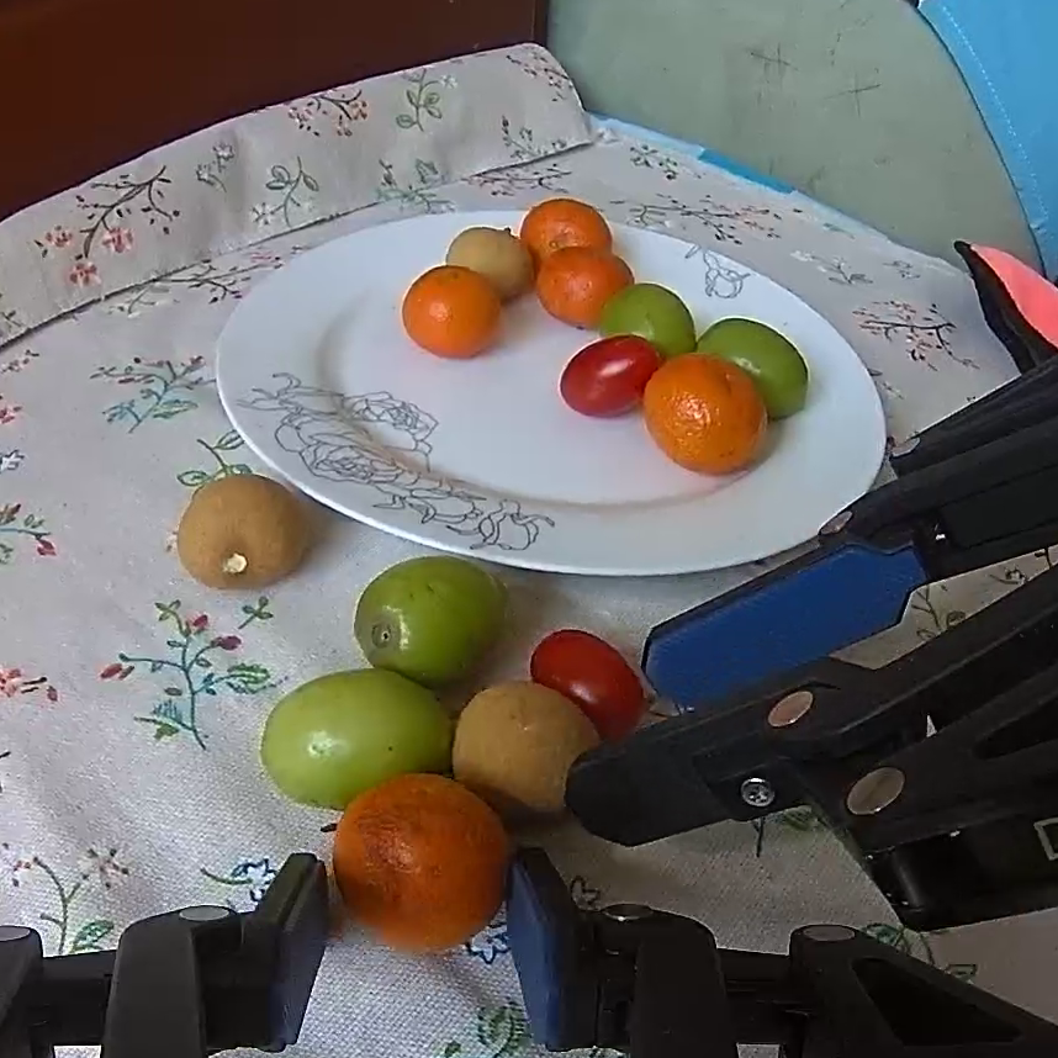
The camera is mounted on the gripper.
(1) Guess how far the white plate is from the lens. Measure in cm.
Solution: I'd estimate 24.7 cm.
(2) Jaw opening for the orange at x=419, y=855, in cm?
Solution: Maybe 3.1 cm.
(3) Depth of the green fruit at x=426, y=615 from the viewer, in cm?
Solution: Estimated at 18.9 cm.
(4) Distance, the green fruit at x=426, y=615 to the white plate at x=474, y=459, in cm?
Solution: Best guess: 7.5 cm.
